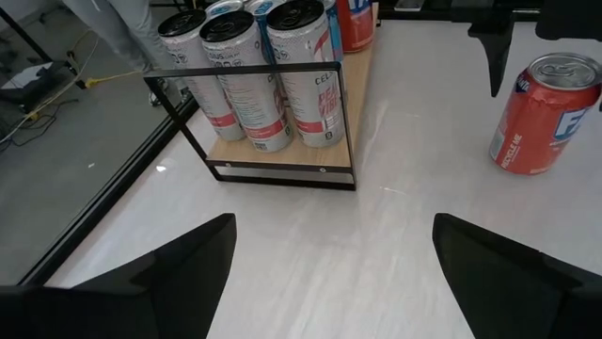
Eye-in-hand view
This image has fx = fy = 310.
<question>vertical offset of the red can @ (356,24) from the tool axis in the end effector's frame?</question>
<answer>108 millimetres up</answer>
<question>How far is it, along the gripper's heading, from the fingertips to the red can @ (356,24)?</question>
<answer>393 millimetres</answer>
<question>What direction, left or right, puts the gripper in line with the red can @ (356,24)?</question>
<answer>right</answer>
